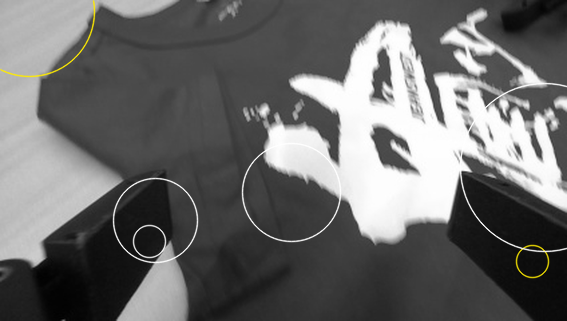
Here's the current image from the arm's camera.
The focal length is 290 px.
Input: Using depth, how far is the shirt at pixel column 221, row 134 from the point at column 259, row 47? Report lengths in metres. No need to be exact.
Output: 0.07 m.
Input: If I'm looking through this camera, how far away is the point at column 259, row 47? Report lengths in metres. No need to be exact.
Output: 0.19 m.
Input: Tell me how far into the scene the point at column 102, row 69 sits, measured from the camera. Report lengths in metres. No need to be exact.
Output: 0.18 m.
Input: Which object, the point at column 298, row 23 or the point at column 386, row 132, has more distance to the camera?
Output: The point at column 298, row 23.
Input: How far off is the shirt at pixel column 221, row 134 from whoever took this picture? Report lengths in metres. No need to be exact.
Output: 0.15 m.
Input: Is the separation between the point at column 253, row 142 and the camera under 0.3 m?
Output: Yes.
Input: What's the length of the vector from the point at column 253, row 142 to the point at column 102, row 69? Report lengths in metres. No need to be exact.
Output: 0.11 m.
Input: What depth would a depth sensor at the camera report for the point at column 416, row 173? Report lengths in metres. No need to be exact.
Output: 0.14 m.
